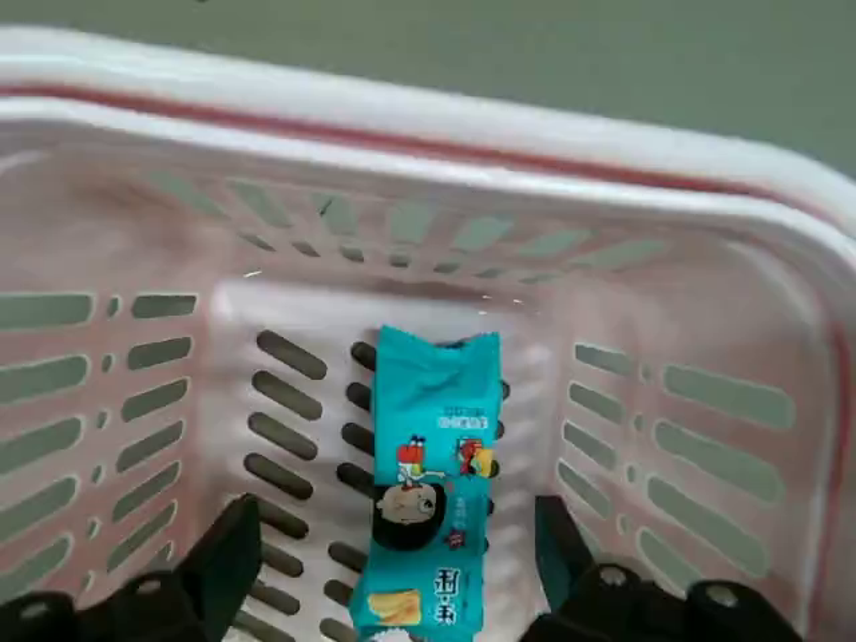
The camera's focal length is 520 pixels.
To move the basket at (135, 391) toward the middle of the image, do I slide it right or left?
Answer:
right
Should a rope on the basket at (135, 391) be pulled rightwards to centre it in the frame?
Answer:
yes
